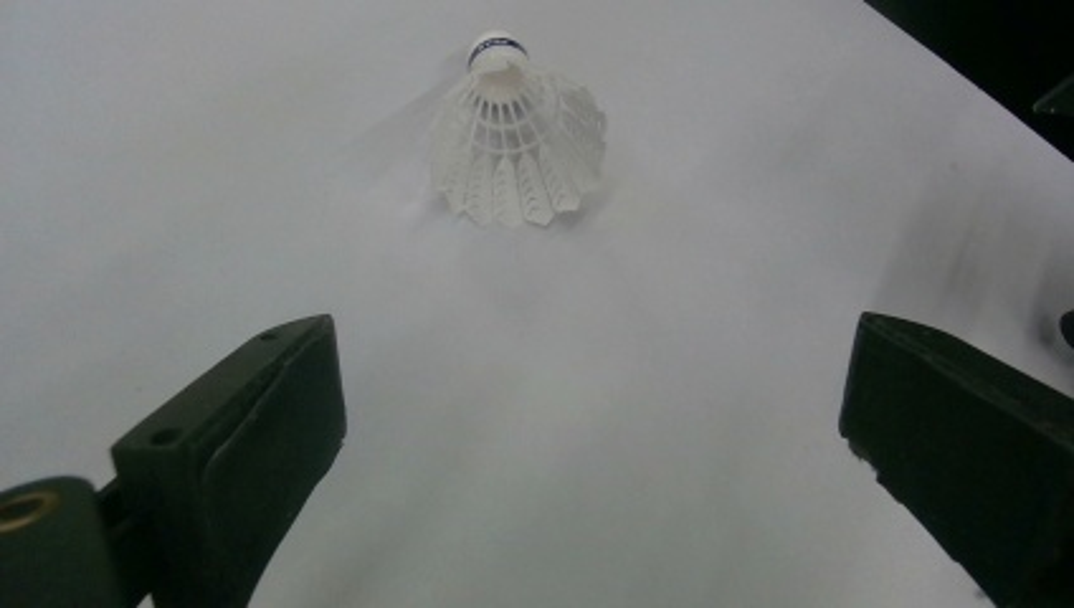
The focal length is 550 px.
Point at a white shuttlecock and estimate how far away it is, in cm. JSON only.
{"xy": [520, 120], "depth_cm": 22.9}
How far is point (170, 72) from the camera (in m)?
0.197
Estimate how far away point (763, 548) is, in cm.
18.6
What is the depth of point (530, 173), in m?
0.222
